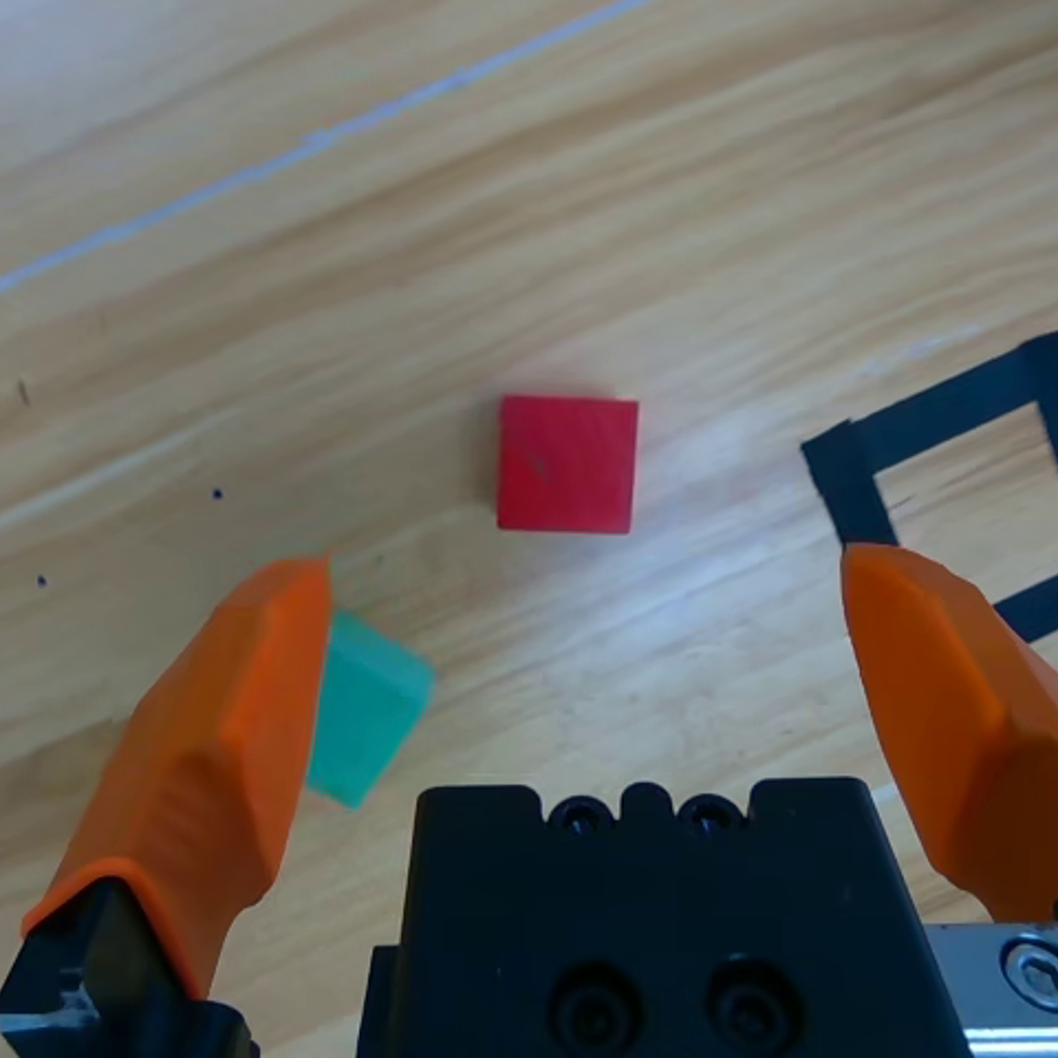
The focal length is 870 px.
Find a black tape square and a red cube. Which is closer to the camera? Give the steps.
Black tape square: pixel (1043, 373), depth ≈ 29.9 cm
Red cube: pixel (567, 446), depth ≈ 26.8 cm
Depths: 26.8 < 29.9
Answer: red cube
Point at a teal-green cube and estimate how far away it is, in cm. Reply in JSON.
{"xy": [375, 693], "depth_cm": 26.2}
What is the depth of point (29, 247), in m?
0.278
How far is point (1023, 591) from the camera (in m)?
0.310
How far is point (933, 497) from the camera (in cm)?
30.4
